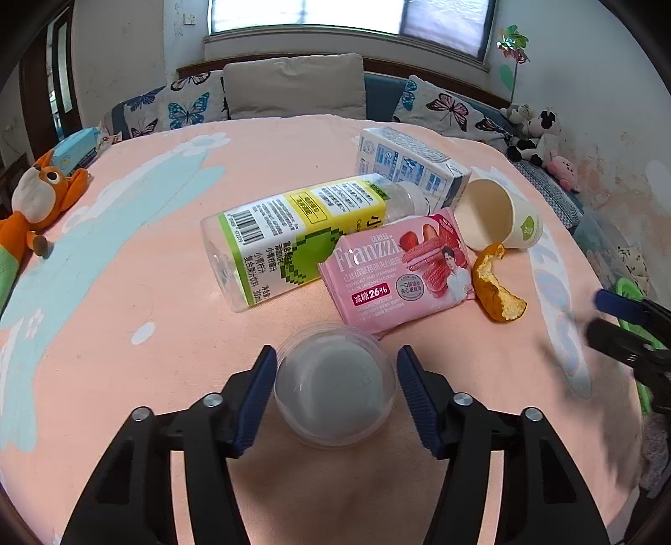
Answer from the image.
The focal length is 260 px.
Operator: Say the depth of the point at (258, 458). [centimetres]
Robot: 10.7 centimetres
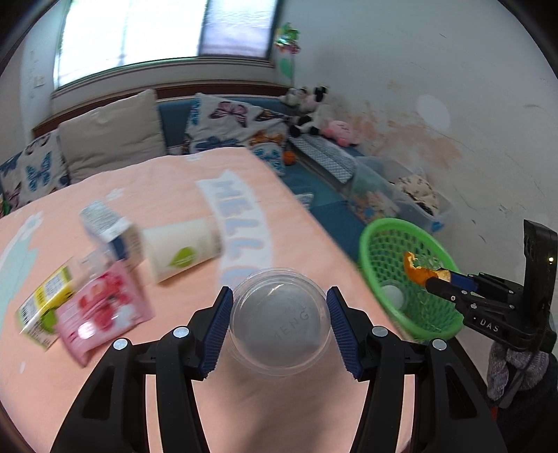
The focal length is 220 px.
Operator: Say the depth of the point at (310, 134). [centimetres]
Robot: 117.9 centimetres
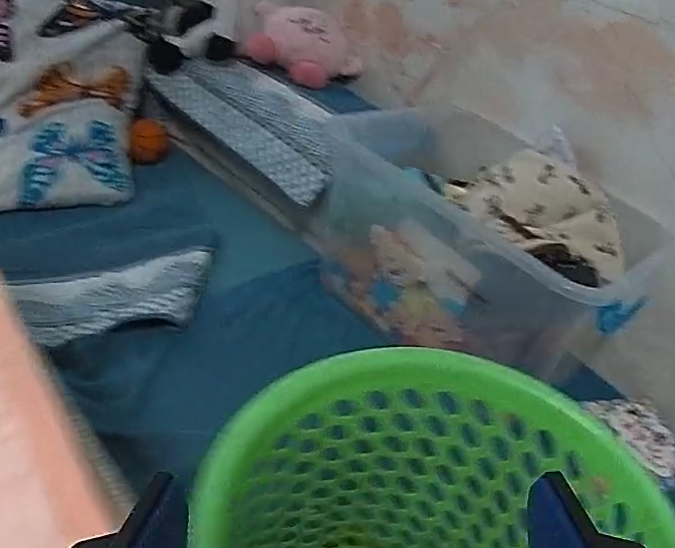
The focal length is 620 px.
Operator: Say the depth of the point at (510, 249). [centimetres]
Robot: 63.0 centimetres
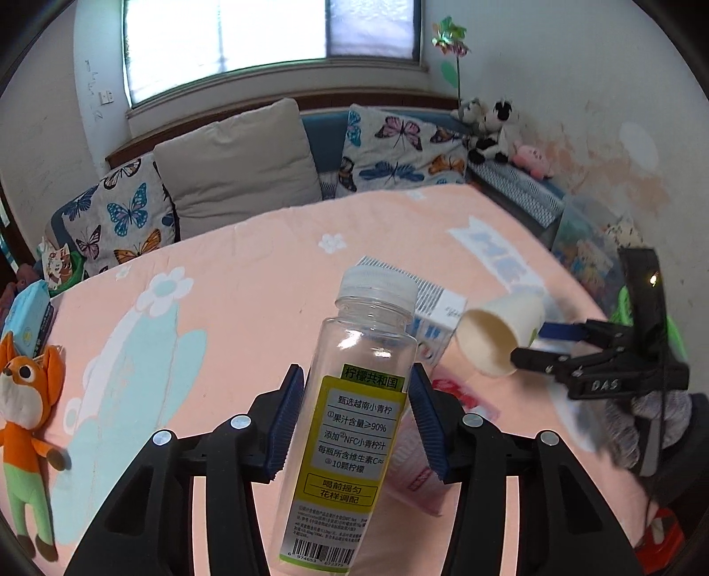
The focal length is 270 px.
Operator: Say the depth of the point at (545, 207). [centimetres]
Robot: 84.3 centimetres
